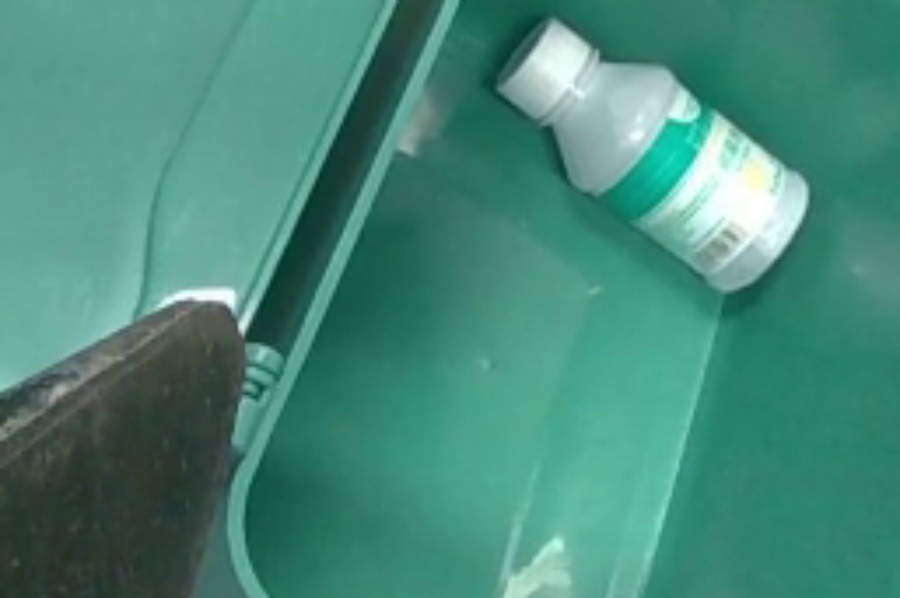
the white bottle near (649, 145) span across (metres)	0.042
